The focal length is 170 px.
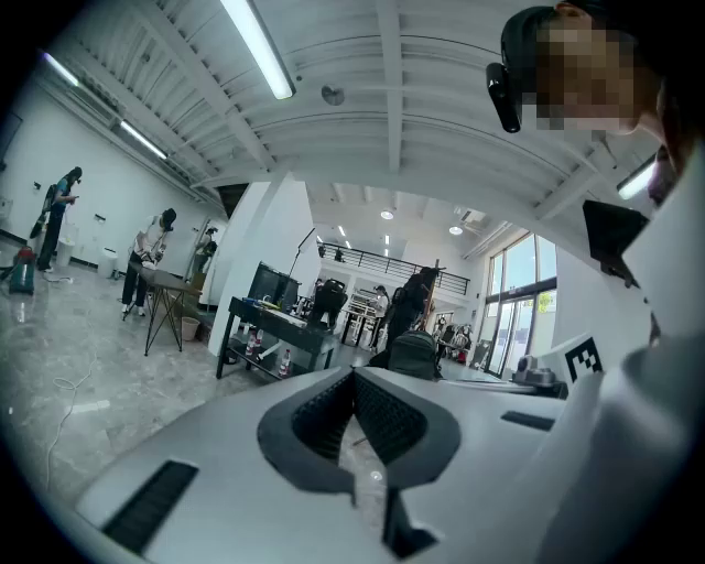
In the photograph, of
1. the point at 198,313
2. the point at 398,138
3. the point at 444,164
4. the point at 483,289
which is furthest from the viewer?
the point at 483,289

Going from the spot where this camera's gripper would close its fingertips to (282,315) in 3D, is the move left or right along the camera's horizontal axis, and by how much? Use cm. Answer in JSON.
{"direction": "left", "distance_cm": 66.1}

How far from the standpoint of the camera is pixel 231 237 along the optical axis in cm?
243.3

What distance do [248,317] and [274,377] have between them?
1.875ft

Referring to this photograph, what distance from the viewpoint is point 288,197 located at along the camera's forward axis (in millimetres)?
2262

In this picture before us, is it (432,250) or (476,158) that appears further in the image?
(432,250)

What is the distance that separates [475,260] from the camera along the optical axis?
6.299m

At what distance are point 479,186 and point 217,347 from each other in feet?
12.414

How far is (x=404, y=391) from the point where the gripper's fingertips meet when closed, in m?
0.043

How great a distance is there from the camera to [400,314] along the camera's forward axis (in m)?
2.063

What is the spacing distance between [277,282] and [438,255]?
6719 mm

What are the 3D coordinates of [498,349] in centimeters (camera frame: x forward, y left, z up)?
(400.4, -466.2, -208.0)

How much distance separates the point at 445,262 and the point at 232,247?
7.531 meters

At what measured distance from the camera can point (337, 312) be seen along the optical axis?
8.584 feet

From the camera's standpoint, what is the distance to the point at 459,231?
565.2 centimetres

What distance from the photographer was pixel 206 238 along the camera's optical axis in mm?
3848

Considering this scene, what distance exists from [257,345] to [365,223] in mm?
6198

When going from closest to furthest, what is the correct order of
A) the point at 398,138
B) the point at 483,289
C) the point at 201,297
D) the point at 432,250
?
the point at 398,138, the point at 201,297, the point at 483,289, the point at 432,250

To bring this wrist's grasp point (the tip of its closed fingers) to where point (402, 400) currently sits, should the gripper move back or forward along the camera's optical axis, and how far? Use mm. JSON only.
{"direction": "back", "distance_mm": 44}

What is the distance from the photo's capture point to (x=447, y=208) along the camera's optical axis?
530.7 cm

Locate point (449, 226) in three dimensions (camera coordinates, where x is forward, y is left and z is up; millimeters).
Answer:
(6132, -4156, 2406)

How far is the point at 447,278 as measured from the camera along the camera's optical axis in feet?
21.644

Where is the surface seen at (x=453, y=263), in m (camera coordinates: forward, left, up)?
(6.625, -4.538, 0.887)

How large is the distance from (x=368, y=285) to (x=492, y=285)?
5000 millimetres

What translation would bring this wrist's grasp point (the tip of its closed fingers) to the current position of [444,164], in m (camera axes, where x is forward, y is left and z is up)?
(1.413, -1.077, 1.432)

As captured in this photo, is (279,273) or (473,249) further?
(473,249)
